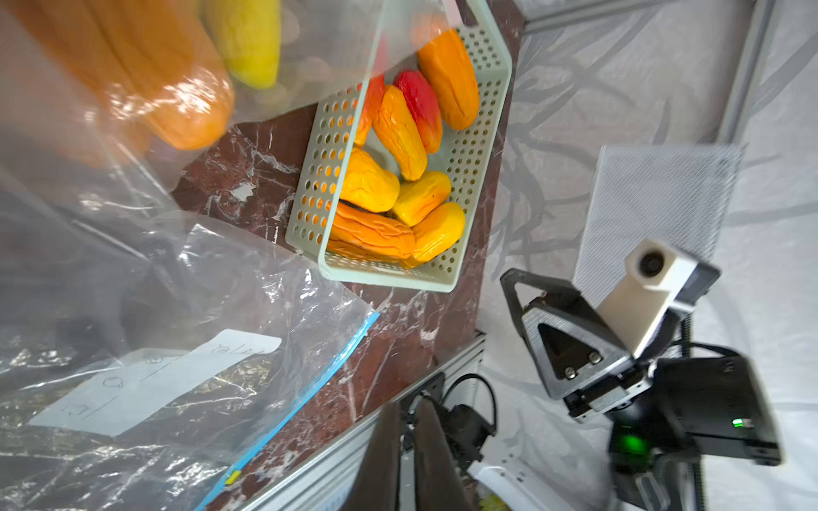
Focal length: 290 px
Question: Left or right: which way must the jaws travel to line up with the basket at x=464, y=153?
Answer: right

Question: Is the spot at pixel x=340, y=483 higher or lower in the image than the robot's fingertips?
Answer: lower

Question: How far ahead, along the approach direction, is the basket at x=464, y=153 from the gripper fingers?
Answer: 41.8 cm

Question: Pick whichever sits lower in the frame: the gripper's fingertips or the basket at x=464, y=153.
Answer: the gripper's fingertips

